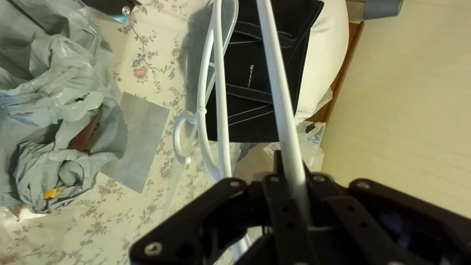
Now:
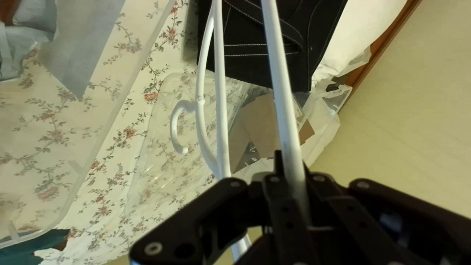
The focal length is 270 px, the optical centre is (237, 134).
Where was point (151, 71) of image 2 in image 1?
[164, 153]
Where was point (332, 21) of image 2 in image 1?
[297, 81]
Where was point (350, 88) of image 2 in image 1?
[324, 124]
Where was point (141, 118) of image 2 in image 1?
[160, 193]
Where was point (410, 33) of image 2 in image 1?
[358, 66]
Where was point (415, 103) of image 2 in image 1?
[382, 122]
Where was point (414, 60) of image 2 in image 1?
[369, 87]
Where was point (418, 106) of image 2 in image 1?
[385, 123]
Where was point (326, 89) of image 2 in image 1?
[305, 131]
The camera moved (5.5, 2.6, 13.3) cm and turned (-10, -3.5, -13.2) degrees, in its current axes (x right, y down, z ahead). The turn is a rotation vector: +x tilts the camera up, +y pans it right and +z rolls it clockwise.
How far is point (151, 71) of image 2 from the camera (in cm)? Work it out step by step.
Match in image 1: (164, 153)
Lens distortion: small
Without the rotation = (164, 153) rotated by (10, 3.5, 13.2) degrees = (184, 91)
Disparity in x = 184 − 151 = 33 px
Pixels from centre = 184 − 237 = -53 px
Depth = (focal length × move right − pixels from centre × move ahead) / disparity = (270 × 5.5 − (-53) × 13.3) / 33 = (1485 − (-704.9)) / 33 = 2189.9 / 33 = 66.4 cm
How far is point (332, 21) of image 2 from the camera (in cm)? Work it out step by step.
Match in image 1: (297, 81)
Lens distortion: small
Without the rotation = (297, 81) rotated by (10, 3.5, 13.2) degrees = (335, 47)
Disparity in y = 47 − 21 = 26 px
Pixels from centre = 47 − 134 = -87 px
Depth = (focal length × move down − pixels from centre × move ahead) / disparity = (270 × 2.6 − (-87) × 13.3) / 26 = (702 − (-1157.1)) / 26 = 1859.1 / 26 = 71.5 cm
